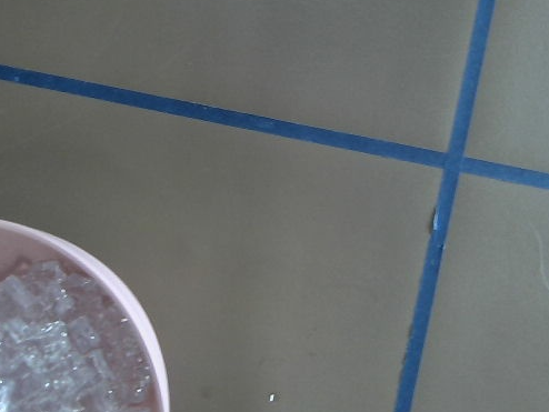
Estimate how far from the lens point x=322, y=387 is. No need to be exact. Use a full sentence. Along the camera's viewing axis, point x=322, y=387 is 0.34 m out.
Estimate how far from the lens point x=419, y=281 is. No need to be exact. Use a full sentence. Along the camera's viewing axis, point x=419, y=281 is 0.34 m out.
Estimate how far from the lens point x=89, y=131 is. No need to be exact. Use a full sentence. Along the camera's viewing axis, point x=89, y=131 is 0.33 m out.
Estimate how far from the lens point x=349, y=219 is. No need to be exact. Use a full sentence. Along the camera's viewing axis, point x=349, y=219 is 0.34 m out.
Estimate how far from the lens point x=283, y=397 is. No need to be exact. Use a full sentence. Along the camera's viewing axis, point x=283, y=397 is 0.34 m out.
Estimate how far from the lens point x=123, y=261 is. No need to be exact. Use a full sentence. Along the camera's viewing axis, point x=123, y=261 is 0.34 m out.
